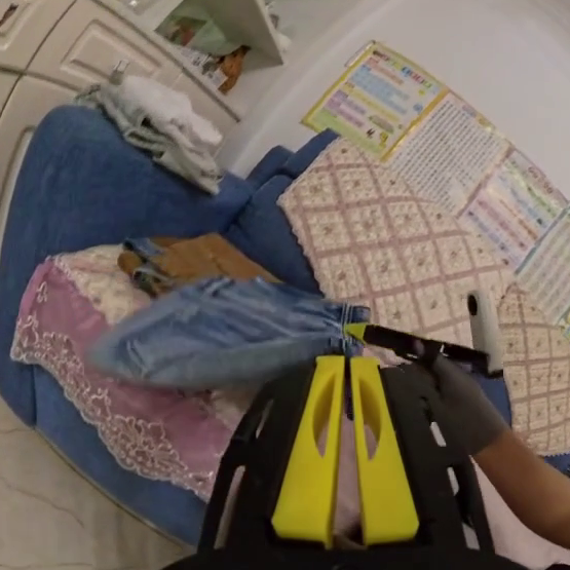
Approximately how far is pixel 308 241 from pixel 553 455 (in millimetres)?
1806

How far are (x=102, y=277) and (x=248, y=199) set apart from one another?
795 mm

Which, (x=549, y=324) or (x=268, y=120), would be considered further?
(x=268, y=120)

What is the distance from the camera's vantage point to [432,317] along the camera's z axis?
1126mm

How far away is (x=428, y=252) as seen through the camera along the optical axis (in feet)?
3.88

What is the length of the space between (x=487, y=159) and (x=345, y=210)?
110.1 centimetres

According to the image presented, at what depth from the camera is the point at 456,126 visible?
4.846 feet

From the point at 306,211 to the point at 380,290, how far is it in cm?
44.6

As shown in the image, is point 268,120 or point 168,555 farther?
point 268,120

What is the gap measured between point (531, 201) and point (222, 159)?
1937 mm

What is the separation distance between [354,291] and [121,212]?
849 mm

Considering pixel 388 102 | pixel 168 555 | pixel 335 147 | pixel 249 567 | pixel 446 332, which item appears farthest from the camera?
pixel 388 102

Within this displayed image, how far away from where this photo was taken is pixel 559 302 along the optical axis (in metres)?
1.43

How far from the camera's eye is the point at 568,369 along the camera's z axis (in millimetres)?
1071

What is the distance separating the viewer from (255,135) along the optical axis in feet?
5.84

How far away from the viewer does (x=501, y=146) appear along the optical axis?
4.634 feet

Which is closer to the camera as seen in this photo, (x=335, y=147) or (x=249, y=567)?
(x=249, y=567)

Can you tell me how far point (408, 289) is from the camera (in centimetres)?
114.4

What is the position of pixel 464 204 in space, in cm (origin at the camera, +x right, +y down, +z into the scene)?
(105.5, -54.8, 154.2)

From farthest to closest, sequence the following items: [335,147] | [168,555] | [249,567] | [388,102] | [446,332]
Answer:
1. [388,102]
2. [335,147]
3. [446,332]
4. [168,555]
5. [249,567]

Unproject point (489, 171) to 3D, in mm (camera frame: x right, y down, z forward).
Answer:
(1194, -789, 1465)

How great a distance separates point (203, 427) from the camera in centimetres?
45.4

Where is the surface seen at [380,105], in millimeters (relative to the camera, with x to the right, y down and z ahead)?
(508, -1131, 1575)
